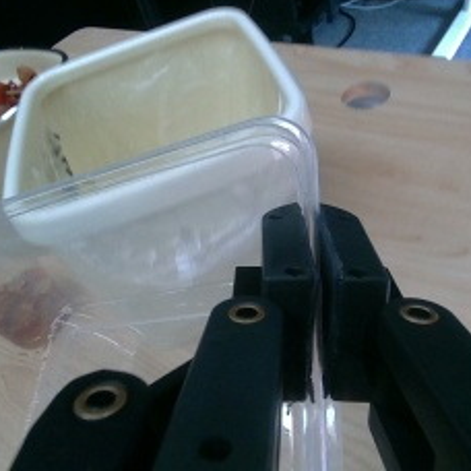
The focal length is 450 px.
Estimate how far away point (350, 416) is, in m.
0.257
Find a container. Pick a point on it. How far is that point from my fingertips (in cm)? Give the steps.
Where the fingertips would meet: at (297, 249), depth ≈ 11.2 cm
Container: at (197, 77), depth ≈ 32.3 cm
Forward = object depth - fingertip depth = 32.3 - 11.2 = 21.1 cm
Right of the fingertips ≈ -5.5 cm
Down from the fingertips ≈ -11.1 cm
Distance = sqrt(forward^2 + right^2 + down^2) = sqrt(21.1^2 + (-5.5)^2 + (-11.1)^2) = 24.5 cm
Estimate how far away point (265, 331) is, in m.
0.068
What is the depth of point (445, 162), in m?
0.374
